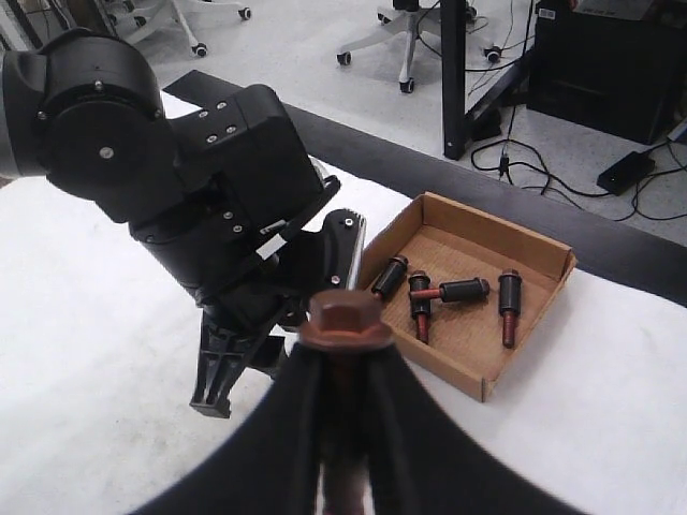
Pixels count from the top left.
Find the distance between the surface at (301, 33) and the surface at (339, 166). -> The straight-line distance between the surface at (301, 33) and the surface at (339, 166) is 2.0 meters.
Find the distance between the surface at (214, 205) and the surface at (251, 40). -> The straight-line distance between the surface at (214, 205) and the surface at (251, 40) is 2.4 meters.
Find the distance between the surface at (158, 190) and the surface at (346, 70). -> The straight-line distance between the surface at (158, 190) and the surface at (346, 70) is 2.0 meters.
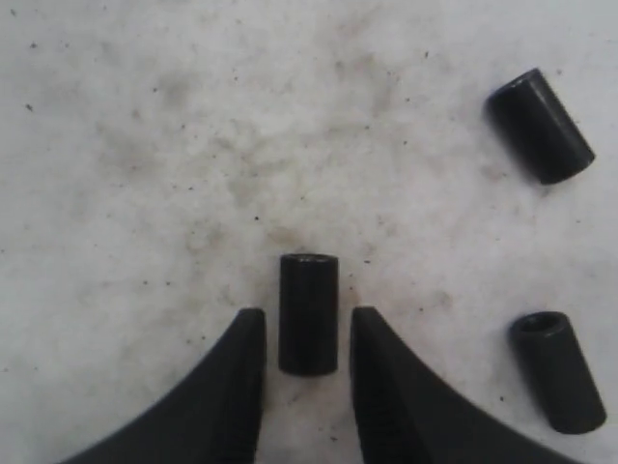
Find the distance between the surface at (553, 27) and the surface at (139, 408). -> The straight-line distance between the surface at (553, 27) and the surface at (139, 408) is 0.2 meters.
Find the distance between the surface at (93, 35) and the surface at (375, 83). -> The straight-line distance between the surface at (93, 35) and the surface at (375, 83) is 0.1 meters.
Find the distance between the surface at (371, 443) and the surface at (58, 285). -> The straight-line distance between the surface at (371, 443) and the surface at (58, 285) is 0.1 meters.
